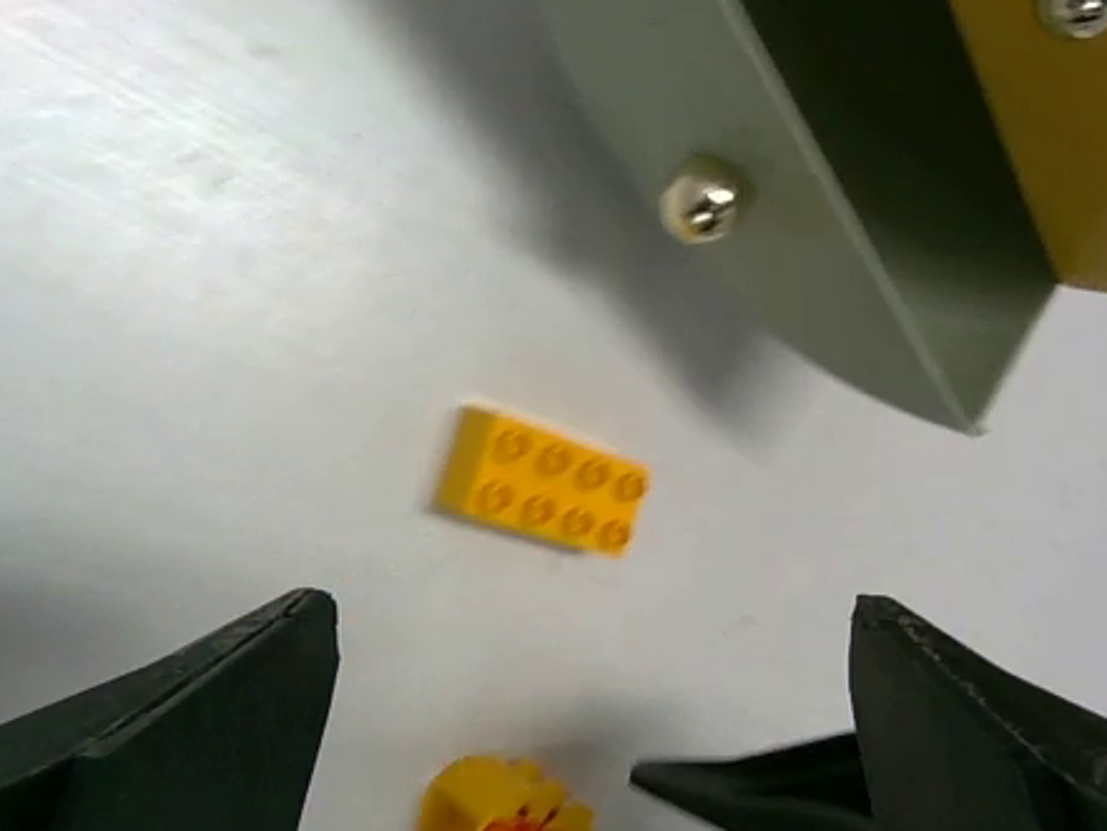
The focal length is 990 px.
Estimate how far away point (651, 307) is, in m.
0.338
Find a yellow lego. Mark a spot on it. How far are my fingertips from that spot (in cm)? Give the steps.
Where the fingertips would meet: at (588, 615), depth: about 14.9 cm
Yellow lego: at (518, 475), depth: about 29.4 cm
Ahead = object depth - fingertip depth = 29.4 - 14.9 = 14.5 cm
Right of the fingertips: about -2.6 cm
Down from the fingertips: about -2.5 cm
Straight-line distance = sqrt(ahead^2 + right^2 + down^2) = sqrt(14.5^2 + (-2.6)^2 + (-2.5)^2) = 14.9 cm
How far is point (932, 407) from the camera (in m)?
0.301
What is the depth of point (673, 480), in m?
0.359
